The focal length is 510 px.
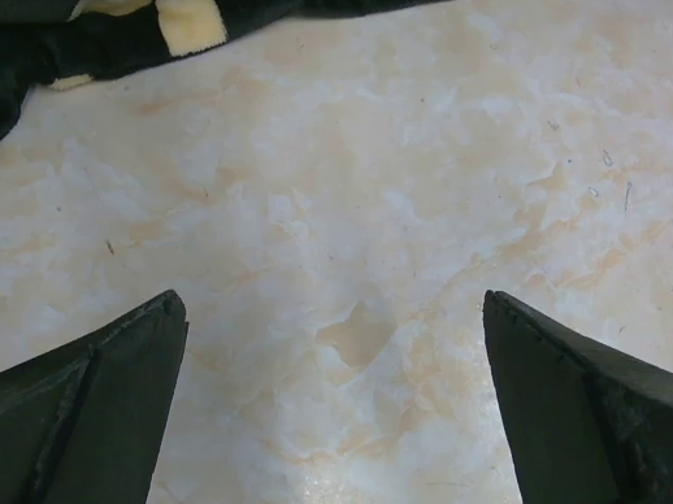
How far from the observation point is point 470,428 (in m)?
0.260

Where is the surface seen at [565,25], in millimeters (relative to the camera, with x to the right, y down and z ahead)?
(150, -149, 328)

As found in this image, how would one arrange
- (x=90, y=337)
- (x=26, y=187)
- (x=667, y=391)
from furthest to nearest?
(x=26, y=187) > (x=90, y=337) > (x=667, y=391)

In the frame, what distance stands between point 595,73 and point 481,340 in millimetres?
192

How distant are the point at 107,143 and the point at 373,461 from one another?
0.216 metres

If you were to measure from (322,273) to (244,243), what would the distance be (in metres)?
0.044

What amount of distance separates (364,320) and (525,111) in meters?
0.164

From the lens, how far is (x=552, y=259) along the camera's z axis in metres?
0.288

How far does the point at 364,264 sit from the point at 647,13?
26.7cm

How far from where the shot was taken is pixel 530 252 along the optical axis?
287 millimetres

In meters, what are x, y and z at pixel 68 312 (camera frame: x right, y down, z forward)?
(-0.133, 0.030, 0.249)

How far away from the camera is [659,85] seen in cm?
32.6

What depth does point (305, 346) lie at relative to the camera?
25.9 cm

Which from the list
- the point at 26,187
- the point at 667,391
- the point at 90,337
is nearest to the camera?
the point at 667,391

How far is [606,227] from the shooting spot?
11.67 inches

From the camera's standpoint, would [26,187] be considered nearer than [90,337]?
No

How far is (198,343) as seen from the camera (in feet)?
0.830

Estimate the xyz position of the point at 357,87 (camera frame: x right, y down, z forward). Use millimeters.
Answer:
(13, -97, 298)

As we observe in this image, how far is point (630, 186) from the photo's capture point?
30.5 cm

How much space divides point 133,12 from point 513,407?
0.889ft

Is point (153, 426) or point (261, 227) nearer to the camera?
point (153, 426)

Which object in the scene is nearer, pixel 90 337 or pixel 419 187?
pixel 90 337

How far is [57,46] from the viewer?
261 millimetres
